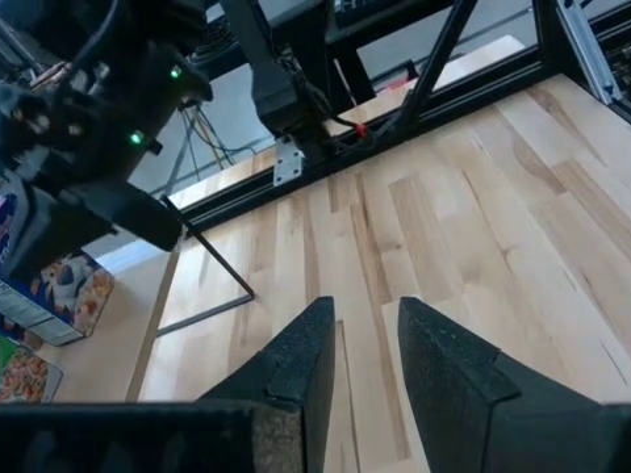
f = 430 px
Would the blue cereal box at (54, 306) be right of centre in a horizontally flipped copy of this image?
yes
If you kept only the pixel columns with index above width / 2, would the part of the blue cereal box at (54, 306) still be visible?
no
